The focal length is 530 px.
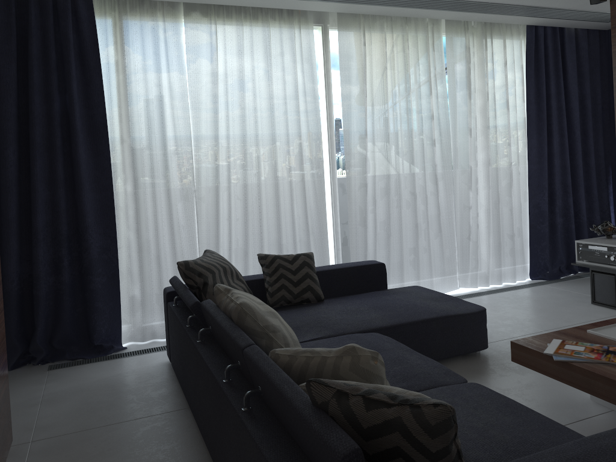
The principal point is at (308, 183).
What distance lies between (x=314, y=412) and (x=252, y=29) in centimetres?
352

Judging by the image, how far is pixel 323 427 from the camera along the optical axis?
1.27m

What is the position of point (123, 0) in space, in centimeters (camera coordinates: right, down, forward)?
(-138, -136, 395)

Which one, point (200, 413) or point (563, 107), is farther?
point (563, 107)

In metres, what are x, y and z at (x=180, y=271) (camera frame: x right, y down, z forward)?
(-0.73, 0.50, 3.04)

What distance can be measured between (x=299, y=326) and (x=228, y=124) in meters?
1.84

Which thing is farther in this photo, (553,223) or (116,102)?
(553,223)

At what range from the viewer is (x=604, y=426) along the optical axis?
7.82ft

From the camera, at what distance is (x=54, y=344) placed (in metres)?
3.73

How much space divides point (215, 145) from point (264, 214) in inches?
27.8

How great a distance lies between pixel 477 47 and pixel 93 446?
178 inches

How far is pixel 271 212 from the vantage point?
4.40 meters

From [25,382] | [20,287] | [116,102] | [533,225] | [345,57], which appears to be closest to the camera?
[25,382]

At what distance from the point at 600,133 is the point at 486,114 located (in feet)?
4.99

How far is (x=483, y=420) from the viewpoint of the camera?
1.85 meters

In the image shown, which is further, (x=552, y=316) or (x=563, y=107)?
(x=563, y=107)

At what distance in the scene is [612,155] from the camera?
5740 mm

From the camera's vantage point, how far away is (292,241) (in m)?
4.44

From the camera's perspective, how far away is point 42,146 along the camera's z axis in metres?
3.68

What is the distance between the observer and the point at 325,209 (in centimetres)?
456

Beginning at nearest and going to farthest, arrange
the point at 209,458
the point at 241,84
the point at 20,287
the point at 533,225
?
1. the point at 209,458
2. the point at 20,287
3. the point at 241,84
4. the point at 533,225

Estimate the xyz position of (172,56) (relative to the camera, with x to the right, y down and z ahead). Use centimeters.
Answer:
(-104, -98, 410)

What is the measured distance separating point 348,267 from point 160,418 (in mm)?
1704
